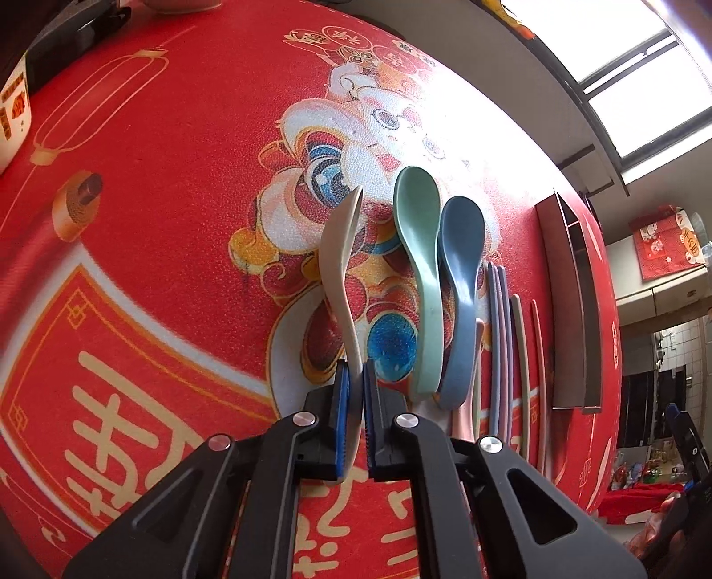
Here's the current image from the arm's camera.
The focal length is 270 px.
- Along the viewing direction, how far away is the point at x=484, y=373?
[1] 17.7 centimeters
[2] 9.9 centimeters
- [1]
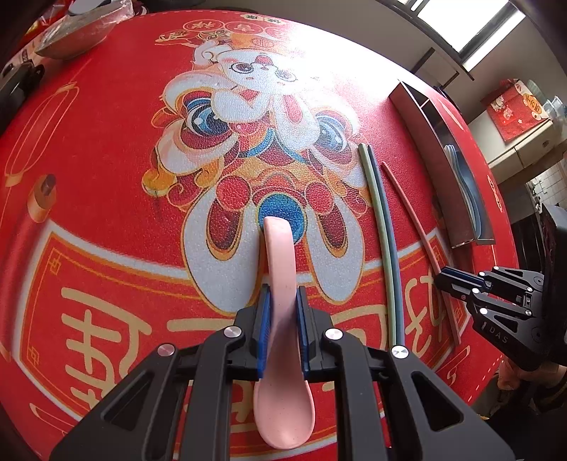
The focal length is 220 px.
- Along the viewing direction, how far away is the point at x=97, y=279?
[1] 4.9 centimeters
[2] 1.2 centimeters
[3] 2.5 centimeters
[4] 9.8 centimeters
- [4]
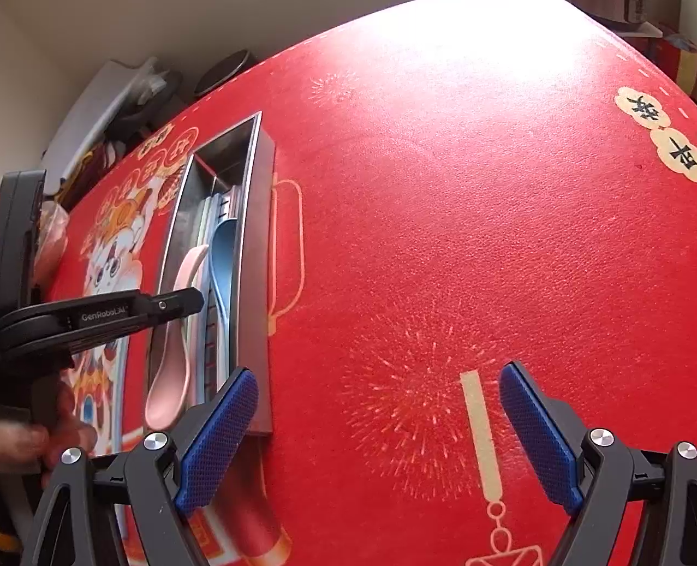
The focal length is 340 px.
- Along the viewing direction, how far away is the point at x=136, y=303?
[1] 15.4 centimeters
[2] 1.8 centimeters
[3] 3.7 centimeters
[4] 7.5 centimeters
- [1]
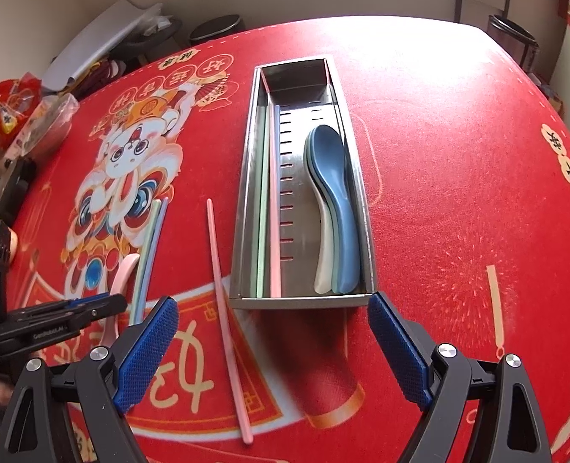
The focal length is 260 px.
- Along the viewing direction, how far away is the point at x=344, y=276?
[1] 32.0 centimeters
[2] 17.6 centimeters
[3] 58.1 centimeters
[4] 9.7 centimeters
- [2]
